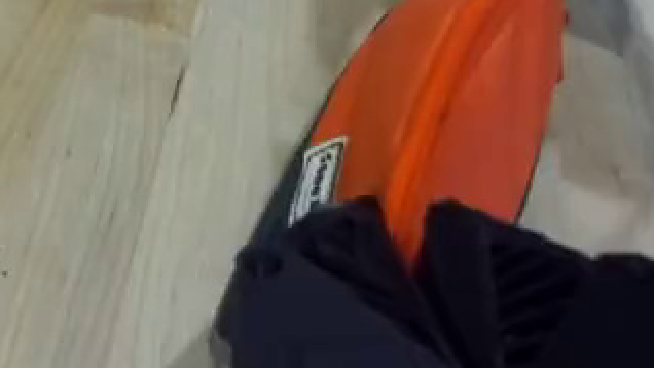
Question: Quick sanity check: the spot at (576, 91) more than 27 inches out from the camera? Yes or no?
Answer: No

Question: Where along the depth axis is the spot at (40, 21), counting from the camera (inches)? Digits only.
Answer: 12

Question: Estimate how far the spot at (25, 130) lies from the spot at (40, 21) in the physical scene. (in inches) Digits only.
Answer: 2

